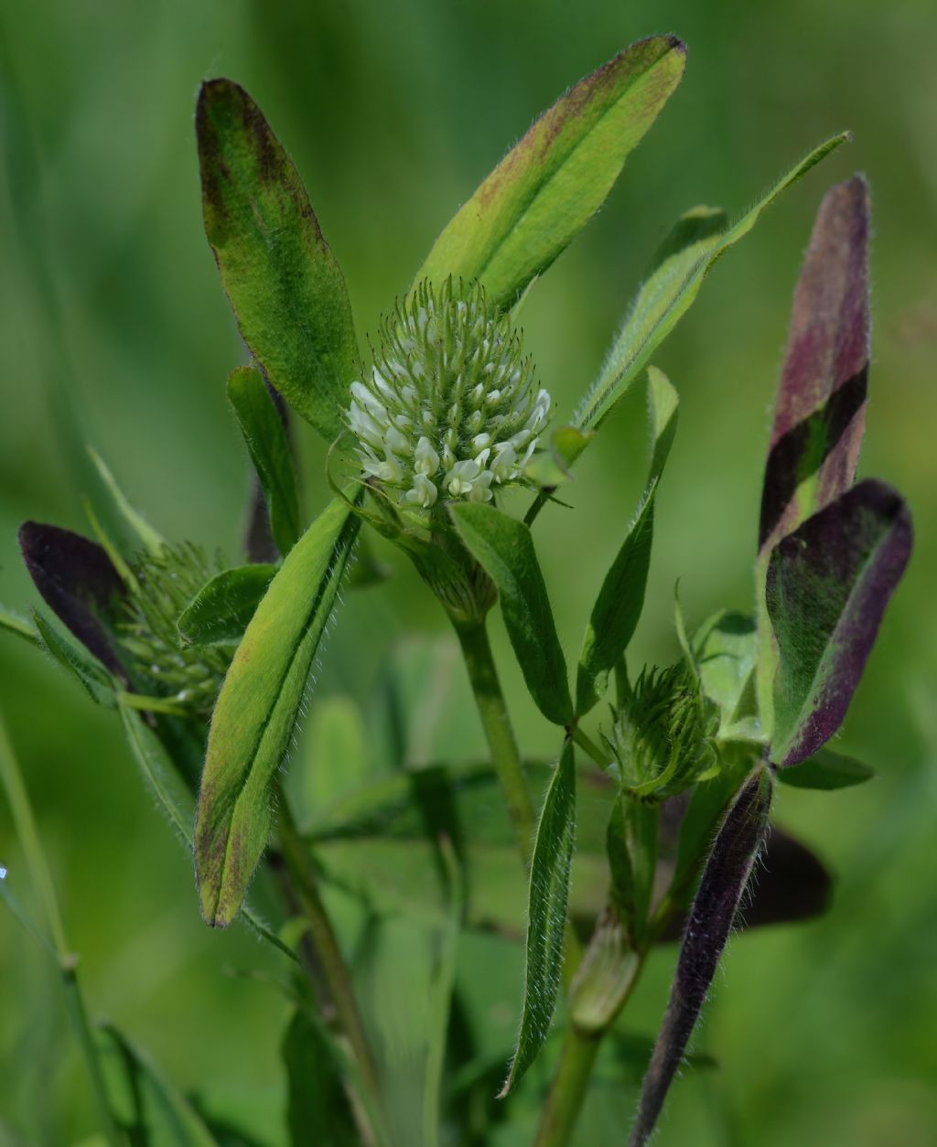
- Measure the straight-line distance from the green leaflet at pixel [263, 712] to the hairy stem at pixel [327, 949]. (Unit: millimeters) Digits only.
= 33
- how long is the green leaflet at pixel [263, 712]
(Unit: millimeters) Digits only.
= 29
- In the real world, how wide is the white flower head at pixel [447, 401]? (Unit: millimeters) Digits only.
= 15
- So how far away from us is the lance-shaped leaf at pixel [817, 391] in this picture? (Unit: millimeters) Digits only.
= 144
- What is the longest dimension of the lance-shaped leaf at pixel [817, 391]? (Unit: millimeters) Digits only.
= 42
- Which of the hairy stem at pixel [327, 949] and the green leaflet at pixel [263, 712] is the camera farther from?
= hairy stem
